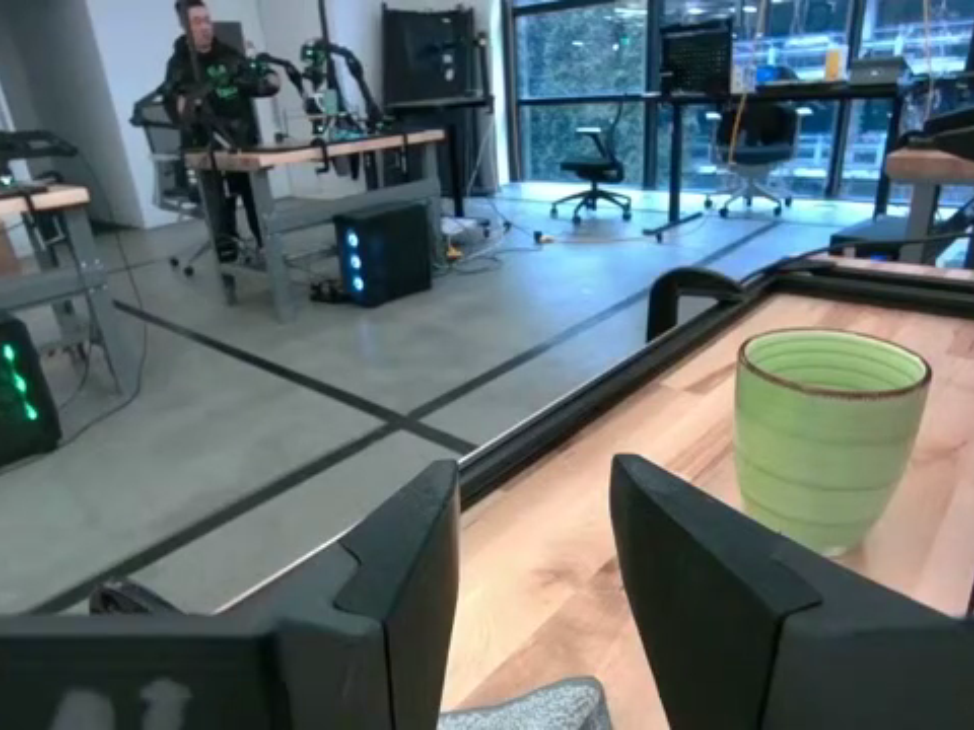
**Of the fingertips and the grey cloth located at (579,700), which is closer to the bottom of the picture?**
the grey cloth located at (579,700)

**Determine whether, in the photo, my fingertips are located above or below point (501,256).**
below

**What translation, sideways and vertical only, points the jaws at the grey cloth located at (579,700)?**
right 0.031 m; down 0.152 m

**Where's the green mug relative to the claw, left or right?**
right

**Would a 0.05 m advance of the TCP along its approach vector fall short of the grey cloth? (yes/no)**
yes

